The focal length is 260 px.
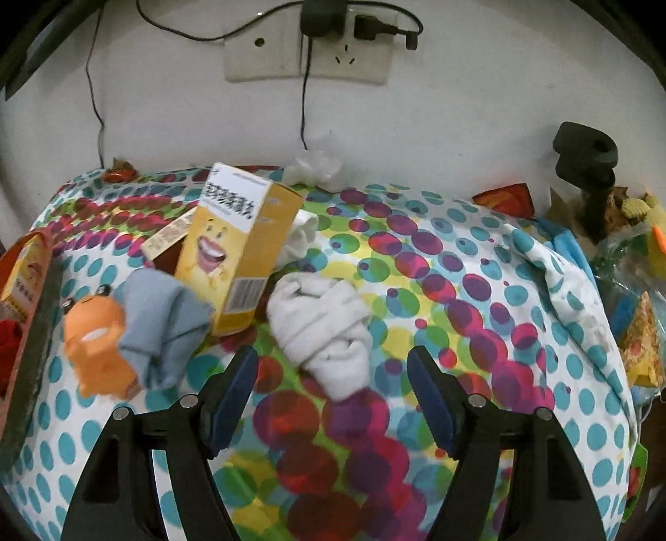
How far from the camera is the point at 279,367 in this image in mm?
137

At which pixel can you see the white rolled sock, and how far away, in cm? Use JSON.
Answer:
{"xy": [329, 329], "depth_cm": 12.0}

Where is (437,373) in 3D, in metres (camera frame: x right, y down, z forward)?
(0.040, 0.034, 0.087)

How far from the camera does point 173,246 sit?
0.15 m

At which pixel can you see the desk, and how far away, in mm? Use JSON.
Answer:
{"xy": [479, 300], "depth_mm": 176}

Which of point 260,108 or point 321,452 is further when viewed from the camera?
point 260,108

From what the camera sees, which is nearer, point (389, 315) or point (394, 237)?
point (389, 315)

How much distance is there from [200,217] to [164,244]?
53mm

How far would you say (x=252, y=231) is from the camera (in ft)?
0.37

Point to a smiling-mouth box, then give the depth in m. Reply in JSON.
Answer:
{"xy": [237, 254], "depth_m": 0.116}

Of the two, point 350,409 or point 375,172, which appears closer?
point 350,409

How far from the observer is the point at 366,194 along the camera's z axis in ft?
0.84

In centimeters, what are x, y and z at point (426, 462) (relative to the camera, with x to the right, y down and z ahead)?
(4.9, 9.5, 10.4)

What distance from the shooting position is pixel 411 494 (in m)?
0.09

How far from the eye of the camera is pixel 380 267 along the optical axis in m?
0.19

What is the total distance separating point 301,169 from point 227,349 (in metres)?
0.18

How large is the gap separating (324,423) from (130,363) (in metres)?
0.10

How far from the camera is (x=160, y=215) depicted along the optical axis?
22.1cm

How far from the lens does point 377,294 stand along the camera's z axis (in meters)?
0.17

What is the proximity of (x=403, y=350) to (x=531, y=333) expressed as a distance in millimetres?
105
